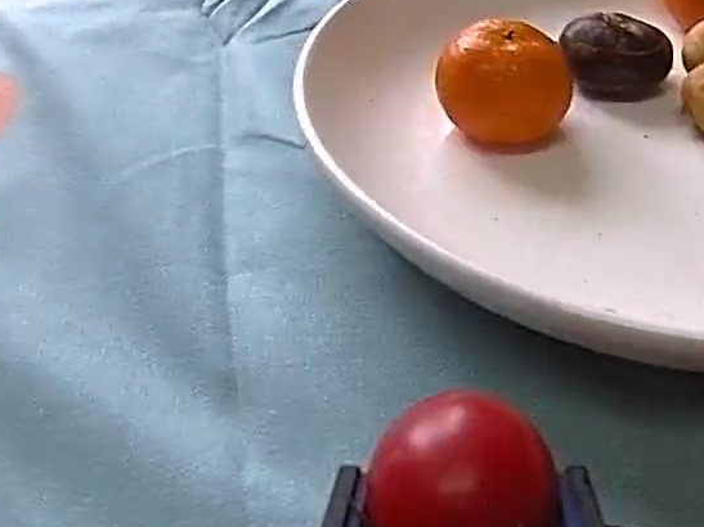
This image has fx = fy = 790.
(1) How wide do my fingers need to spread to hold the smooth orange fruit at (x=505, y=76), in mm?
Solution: Close to 44 mm.
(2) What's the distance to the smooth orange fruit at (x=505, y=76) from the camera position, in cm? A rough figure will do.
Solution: Maybe 24 cm.
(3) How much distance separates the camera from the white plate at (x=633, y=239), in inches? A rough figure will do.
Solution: 9 in or so.
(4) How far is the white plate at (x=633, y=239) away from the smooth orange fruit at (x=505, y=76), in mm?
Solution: I get 64 mm.
